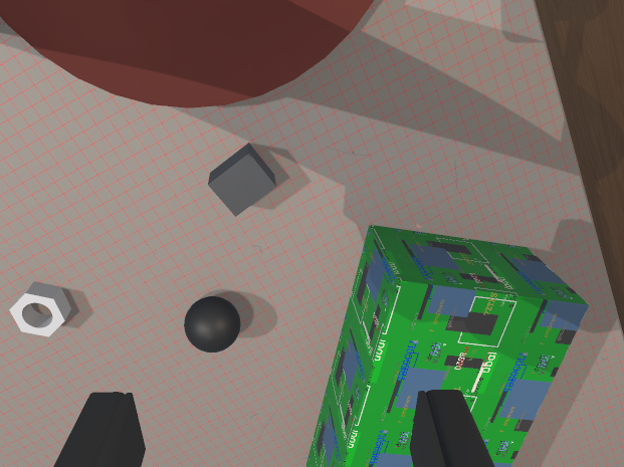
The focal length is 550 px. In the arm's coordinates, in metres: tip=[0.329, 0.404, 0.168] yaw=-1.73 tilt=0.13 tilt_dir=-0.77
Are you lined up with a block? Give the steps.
Block: pixel (241, 180)
Going straight down, the gripper lands at: (258, 173)
Gap right in the image ≈ -0.011 m
Gap up in the image ≈ -0.004 m
Image right, in the arm's axes = (cos(yaw), sin(yaw)) = (cos(-1.73), sin(-1.73)) = (-0.159, -0.987)
Image up, in the arm's axes = (-sin(yaw), cos(yaw)) = (0.987, -0.159)
Move = gap right × image right + gap up × image up = -0.011 × (-0.159, -0.987) + (-0.004) × (0.987, -0.159) = (-0.002, 0.011) m
New position = tip + move = (0.329, 0.404) + (-0.002, 0.011) = (0.327, 0.415) m
Length of the move = √((-0.002)² + 0.011²) = 0.011 m
Lined up (within 0.02 m)? 0.011 < 0.02, so yes
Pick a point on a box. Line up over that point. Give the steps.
Box: pixel (426, 341)
Going straight down, the gripper lands at: (258, 173)
Gap right in the image ≈ 0.097 m
Gap up in the image ≈ -0.091 m
Image right, in the arm's axes = (cos(yaw), sin(yaw)) = (cos(-1.73), sin(-1.73)) = (-0.159, -0.987)
Image up, in the arm's axes = (-sin(yaw), cos(yaw)) = (0.987, -0.159)
Move = gap right × image right + gap up × image up = 0.097 × (-0.159, -0.987) + (-0.091) × (0.987, -0.159) = (-0.105, -0.081) m
New position = tip + move = (0.329, 0.404) + (-0.105, -0.081) = (0.224, 0.323) m
Length of the move = √((-0.105)² + (-0.081)²) = 0.133 m
Lined up to begin with (within 0.02 m)? 0.133 ≥ 0.02, so no
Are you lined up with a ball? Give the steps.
Ball: pixel (212, 324)
Going straight down, the gripper lands at: (258, 173)
Gap right in the image ≈ -0.035 m
Gap up in the image ≈ -0.101 m
Image right, in the arm's axes = (cos(yaw), sin(yaw)) = (cos(-1.73), sin(-1.73)) = (-0.159, -0.987)
Image up, in the arm's axes = (-sin(yaw), cos(yaw)) = (0.987, -0.159)
Move = gap right × image right + gap up × image up = -0.035 × (-0.159, -0.987) + (-0.101) × (0.987, -0.159) = (-0.094, 0.051) m
New position = tip + move = (0.329, 0.404) + (-0.094, 0.051) = (0.235, 0.455) m
Length of the move = √((-0.094)² + 0.051²) = 0.107 m
Lined up (within 0.02 m)? 0.107 ≥ 0.02, so no
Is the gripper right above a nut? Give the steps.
Nut: pixel (35, 318)
Going straight down, the gripper lands at: (258, 173)
Gap right in the image ≈ -0.163 m
Gap up in the image ≈ -0.107 m
Image right, in the arm's axes = (cos(yaw), sin(yaw)) = (cos(-1.73), sin(-1.73)) = (-0.159, -0.987)
Image up, in the arm's axes = (-sin(yaw), cos(yaw)) = (0.987, -0.159)
Move = gap right × image right + gap up × image up = -0.163 × (-0.159, -0.987) + (-0.107) × (0.987, -0.159) = (-0.080, 0.178) m
New position = tip + move = (0.329, 0.404) + (-0.080, 0.178) = (0.249, 0.582) m
Length of the move = √((-0.080)² + 0.178²) = 0.195 m
Lined up (within 0.02 m)? 0.195 ≥ 0.02, so no
